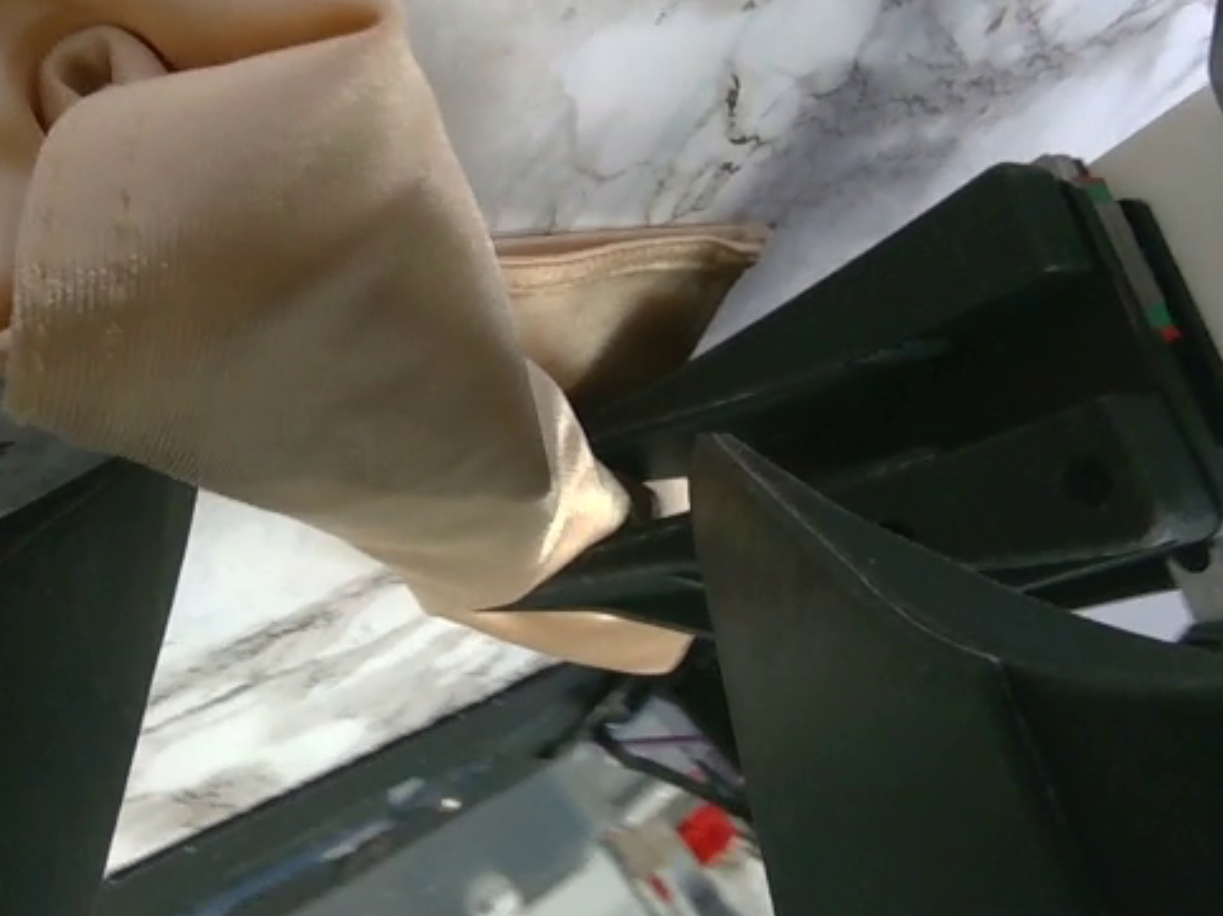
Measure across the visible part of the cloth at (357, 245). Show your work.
Physical size ≈ 4.9 cm
Endpoints: (241, 498), (430, 90)
Apparent size = √((430 - 241)² + (498 - 90)²) = 450 px
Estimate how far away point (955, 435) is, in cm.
16.8
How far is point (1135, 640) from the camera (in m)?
0.073
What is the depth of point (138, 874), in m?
0.274
